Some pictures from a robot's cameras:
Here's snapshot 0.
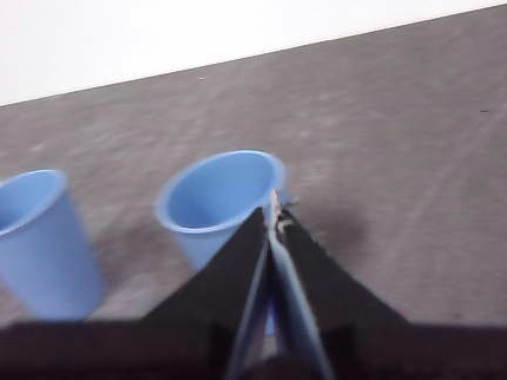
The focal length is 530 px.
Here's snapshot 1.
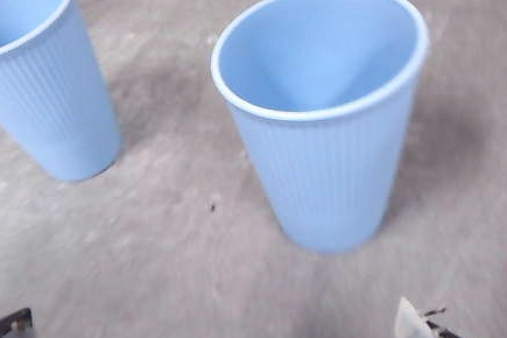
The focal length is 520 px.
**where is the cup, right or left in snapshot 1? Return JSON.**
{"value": "left"}

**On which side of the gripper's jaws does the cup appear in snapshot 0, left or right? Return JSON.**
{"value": "left"}

